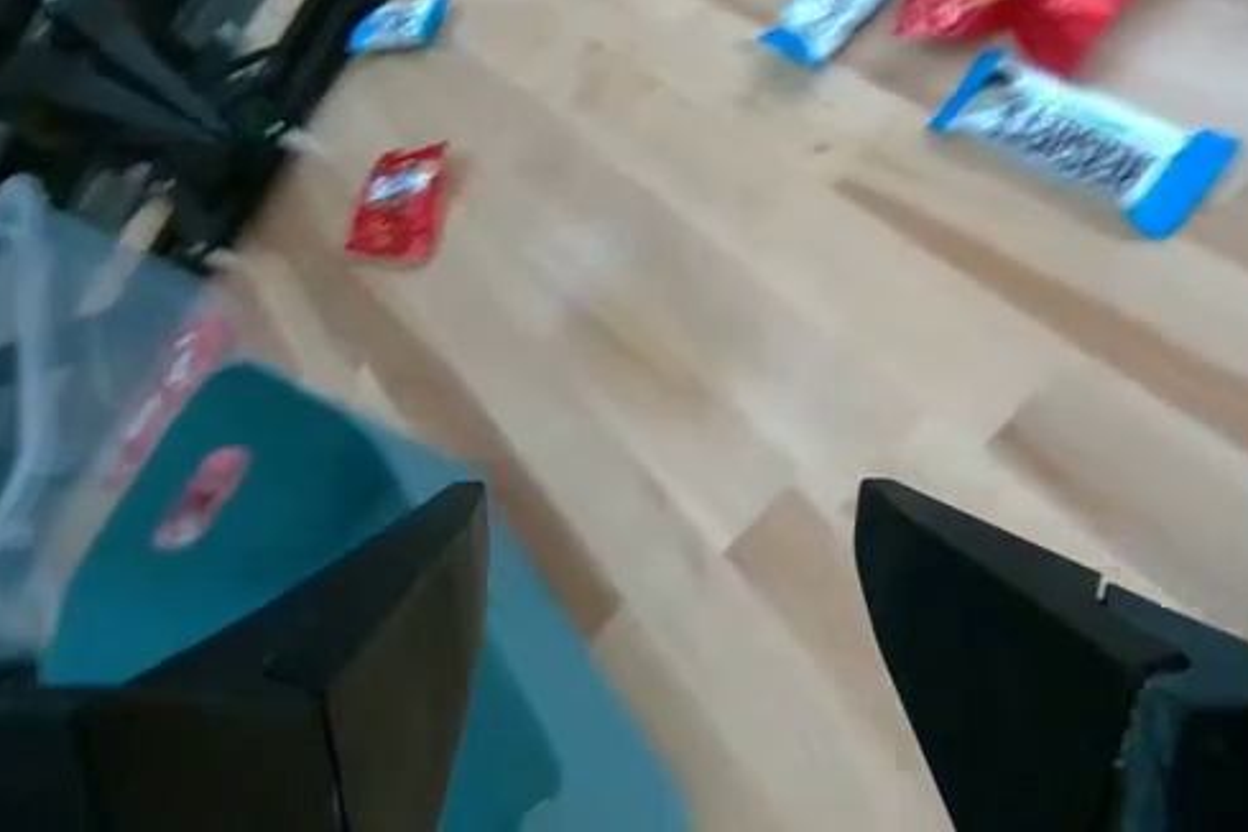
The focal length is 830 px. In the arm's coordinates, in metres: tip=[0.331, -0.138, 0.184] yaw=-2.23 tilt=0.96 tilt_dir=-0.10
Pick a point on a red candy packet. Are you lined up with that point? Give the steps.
Red candy packet: at (394, 223)
Where the gripper would land, going straight down: (1027, 636)
Offset right in the image ≈ -0.304 m
Offset up in the image ≈ 0.257 m
Image right, in the arm's axes = (cos(yaw), sin(yaw)) = (cos(-2.23), sin(-2.23)) = (-0.612, -0.790)
Image up, in the arm's axes = (-sin(yaw), cos(yaw)) = (0.790, -0.612)
Move = offset right × image right + offset up × image up = -0.304 × (-0.612, -0.790) + 0.257 × (0.790, -0.612) = (0.389, 0.083) m
New position = tip + move = (0.331, -0.138) + (0.389, 0.083) = (0.720, -0.055) m
Length of the move = √(0.389² + 0.083²) = 0.398 m
Lined up (within 0.02 m)? 0.398 ≥ 0.02, so no
